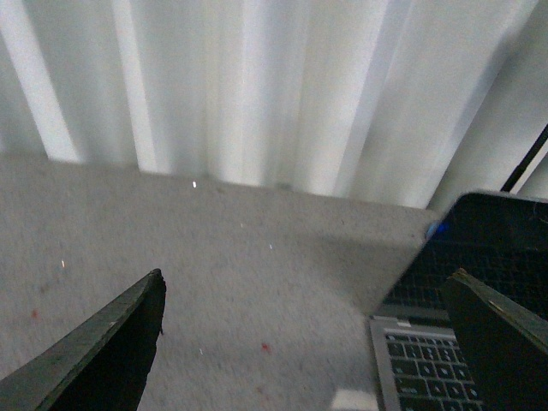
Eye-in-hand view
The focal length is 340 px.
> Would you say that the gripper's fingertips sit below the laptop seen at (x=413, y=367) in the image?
No
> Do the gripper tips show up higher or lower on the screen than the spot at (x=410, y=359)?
Higher
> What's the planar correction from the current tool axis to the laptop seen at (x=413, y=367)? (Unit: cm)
13.4 cm to the right / 24.2 cm down
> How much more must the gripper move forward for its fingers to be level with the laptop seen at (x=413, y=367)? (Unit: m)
Roughly 0.142 m
